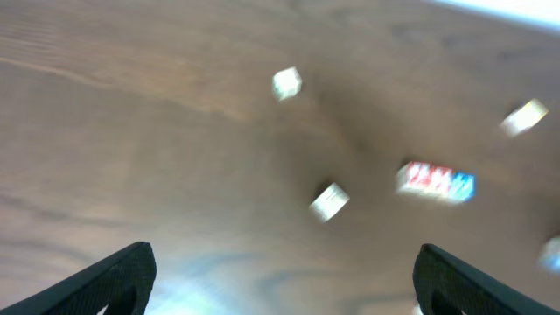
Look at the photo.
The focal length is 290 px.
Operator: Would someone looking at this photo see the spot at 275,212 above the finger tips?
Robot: Yes.
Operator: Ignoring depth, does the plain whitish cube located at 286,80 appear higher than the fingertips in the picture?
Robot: Yes.
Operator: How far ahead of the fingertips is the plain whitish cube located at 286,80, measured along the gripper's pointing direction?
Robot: The plain whitish cube located at 286,80: 0.362 m.
